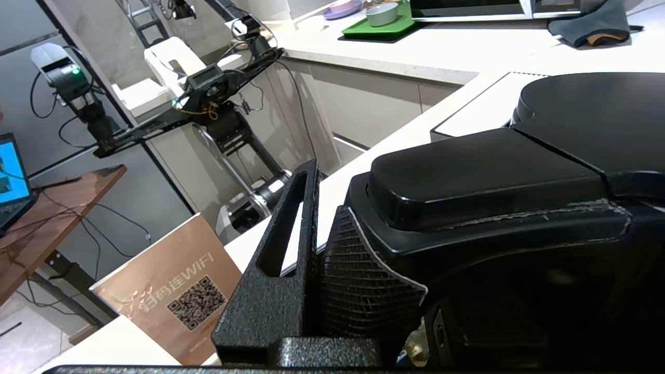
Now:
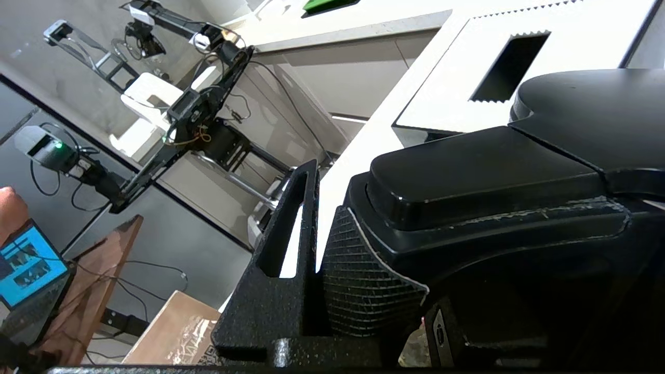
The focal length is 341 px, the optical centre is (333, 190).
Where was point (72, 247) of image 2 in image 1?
[42, 175]
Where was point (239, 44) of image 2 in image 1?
[271, 43]
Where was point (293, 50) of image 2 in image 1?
[320, 64]
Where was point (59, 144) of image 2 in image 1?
[76, 70]
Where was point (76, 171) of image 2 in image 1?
[78, 102]
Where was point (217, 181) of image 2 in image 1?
[204, 161]
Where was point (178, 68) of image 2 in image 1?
[201, 46]
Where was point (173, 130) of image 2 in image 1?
[186, 97]
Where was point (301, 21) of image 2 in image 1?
[337, 42]
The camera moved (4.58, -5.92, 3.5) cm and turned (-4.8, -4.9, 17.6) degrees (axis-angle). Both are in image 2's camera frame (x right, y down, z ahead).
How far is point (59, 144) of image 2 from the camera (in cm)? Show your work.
In image 1: (76, 70)
Lens distortion: small
Corrected for the turn = (76, 70) rotated by (4.8, 4.9, -17.6) degrees = (87, 123)
Shift in x = 87 − 59 = 28 px
Pixels from centre = 87 − 333 = -246 px
Depth = (focal length × move right − pixels from centre × move ahead) ÷ shift = (341 × 4.58 − (-246) × 3.5) ÷ 28 = (1561.78 − (-861)) ÷ 28 = 2422.78 ÷ 28 = 86.5 cm
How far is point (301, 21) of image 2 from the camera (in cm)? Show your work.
In image 1: (337, 42)
Lens distortion: small
Corrected for the turn = (337, 42) rotated by (4.8, 4.9, -17.6) degrees = (315, 9)
Shift in x = 315 − 301 = 14 px
Pixels from centre = 315 − 333 = -18 px
Depth = (focal length × move right − pixels from centre × move ahead) ÷ shift = (341 × 4.58 − (-18) × 3.5) ÷ 14 = (1561.78 − (-63)) ÷ 14 = 1624.78 ÷ 14 = 116.1 cm
